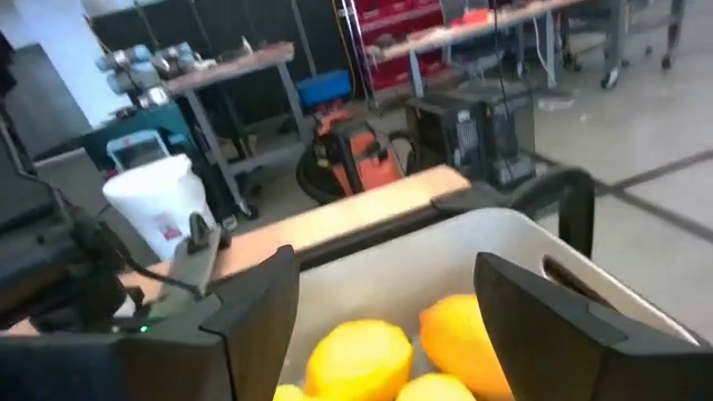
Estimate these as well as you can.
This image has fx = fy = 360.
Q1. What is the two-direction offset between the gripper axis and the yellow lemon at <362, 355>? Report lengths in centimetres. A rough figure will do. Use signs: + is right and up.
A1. (-1, -9)

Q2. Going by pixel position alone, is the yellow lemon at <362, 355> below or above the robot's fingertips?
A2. below

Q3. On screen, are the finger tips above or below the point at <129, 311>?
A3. above

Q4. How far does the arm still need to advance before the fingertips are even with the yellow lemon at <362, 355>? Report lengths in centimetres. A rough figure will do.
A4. 6

